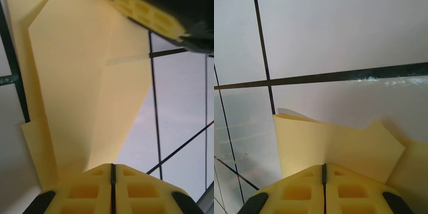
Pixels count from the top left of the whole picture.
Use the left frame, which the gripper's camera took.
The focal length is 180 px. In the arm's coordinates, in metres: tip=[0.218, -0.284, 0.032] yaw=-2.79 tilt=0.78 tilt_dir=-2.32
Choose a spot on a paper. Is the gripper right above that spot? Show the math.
Paper: pixel (80, 89)
Going straight down, the gripper lands at: (86, 157)
Error right in the image ≈ -0.003 m
Error up in the image ≈ 0.044 m
Image right, in the arm's axes = (cos(yaw), sin(yaw)) = (cos(-2.79), sin(-2.79)) = (-0.939, -0.344)
Image up, in the arm's axes = (-sin(yaw), cos(yaw)) = (0.344, -0.939)
Move = error right * image right + error up * image up = -0.003 * (-0.939, -0.344) + 0.044 * (0.344, -0.939) = (0.018, -0.040) m
New position = tip + move = (0.218, -0.284) + (0.018, -0.040) = (0.236, -0.324) m
Distance to move = sqrt(0.018^2 + (-0.040)^2) = 0.044 m
Lined up (within 0.02 m)? 0.044 >= 0.02, so no
